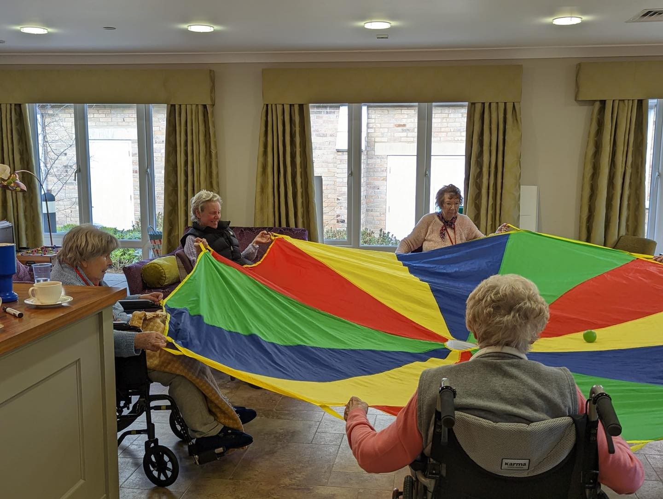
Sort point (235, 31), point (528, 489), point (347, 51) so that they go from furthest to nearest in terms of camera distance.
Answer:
point (347, 51) > point (235, 31) > point (528, 489)

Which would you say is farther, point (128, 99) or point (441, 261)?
point (128, 99)

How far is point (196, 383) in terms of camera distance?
2.58m

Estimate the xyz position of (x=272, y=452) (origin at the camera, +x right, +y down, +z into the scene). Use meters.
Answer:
(-0.29, 0.99, 2.93)

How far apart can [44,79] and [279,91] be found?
2485mm

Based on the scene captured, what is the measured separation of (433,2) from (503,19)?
79 cm

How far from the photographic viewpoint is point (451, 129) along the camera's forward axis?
599 cm

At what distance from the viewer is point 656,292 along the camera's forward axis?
3191mm

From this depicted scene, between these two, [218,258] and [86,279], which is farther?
[218,258]

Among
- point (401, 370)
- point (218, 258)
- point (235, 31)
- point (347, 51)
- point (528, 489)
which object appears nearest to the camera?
point (528, 489)

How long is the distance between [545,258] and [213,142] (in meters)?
3.69

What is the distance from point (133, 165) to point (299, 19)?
2.89 metres

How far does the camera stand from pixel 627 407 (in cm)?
208

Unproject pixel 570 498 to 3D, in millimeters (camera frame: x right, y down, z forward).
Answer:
(553, 577, 1384)

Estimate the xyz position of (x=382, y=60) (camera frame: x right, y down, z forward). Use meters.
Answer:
(0.50, -1.84, 5.82)

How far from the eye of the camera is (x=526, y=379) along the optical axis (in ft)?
4.62

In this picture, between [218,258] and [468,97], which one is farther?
[468,97]

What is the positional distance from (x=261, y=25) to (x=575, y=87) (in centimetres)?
300

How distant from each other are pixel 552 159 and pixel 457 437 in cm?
500

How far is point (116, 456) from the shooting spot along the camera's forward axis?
7.20 ft

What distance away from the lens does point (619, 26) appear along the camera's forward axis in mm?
4641

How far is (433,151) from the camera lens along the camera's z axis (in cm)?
605

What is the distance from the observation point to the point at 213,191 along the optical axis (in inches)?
242
